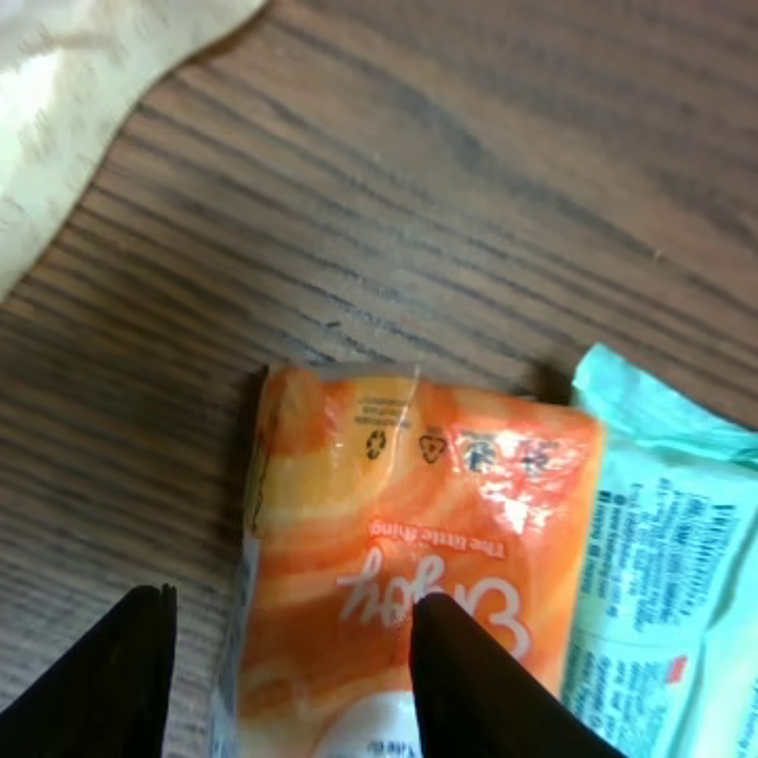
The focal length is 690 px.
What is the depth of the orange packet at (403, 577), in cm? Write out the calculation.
True span: about 5.1 cm
Opposite edges: (244, 552), (573, 605)
Span in the image = sqrt((573 - 244)^2 + (605 - 552)^2) = 333 px
Depth = focal length * true span / span in the image = 690 * 5.1 / 333 = 10.6 cm
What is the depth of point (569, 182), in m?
0.129
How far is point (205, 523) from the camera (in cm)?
12.5
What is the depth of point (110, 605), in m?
0.124
